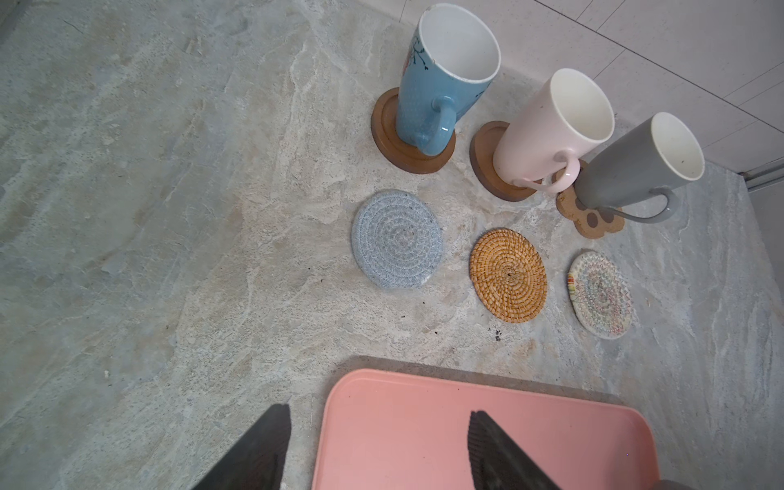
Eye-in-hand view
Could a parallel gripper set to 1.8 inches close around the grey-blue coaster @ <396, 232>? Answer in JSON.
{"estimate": false}
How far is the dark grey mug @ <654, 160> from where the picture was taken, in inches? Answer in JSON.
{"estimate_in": 11.8}
